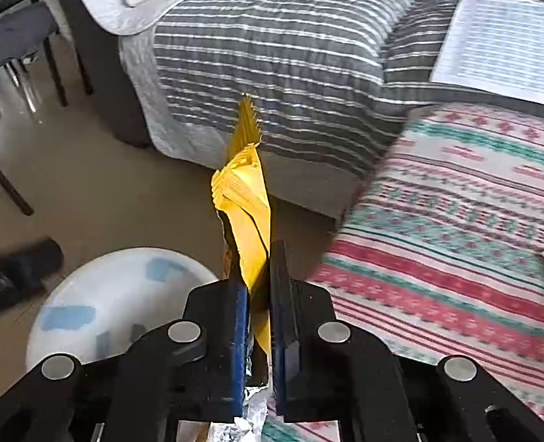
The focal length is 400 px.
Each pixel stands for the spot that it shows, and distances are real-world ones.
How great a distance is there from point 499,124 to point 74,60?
1837 mm

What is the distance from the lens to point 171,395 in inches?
2.68

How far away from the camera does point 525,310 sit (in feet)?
0.785

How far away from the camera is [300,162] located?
2.038ft

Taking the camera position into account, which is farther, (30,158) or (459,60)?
(30,158)

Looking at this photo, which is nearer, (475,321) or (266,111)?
(475,321)

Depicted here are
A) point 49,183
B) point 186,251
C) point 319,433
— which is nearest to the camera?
point 319,433

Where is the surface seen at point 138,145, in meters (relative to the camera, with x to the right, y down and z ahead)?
(-0.351, -0.193, 1.013)

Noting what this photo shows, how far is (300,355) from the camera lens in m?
0.081

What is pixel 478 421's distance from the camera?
58mm

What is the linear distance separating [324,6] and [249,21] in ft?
0.374

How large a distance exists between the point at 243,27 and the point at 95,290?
0.418 m

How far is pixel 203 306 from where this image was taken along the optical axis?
0.311ft

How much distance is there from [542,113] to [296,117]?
333 mm

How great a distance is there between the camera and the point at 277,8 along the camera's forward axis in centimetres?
53.5

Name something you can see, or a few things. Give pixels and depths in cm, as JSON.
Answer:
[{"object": "striped blanket", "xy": [294, 33], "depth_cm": 50.2}, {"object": "yellow wrapper", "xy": [245, 204], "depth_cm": 11.2}]

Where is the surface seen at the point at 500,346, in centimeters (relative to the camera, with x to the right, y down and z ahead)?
(14.9, 8.9, 22.9)

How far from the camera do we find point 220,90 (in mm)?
625
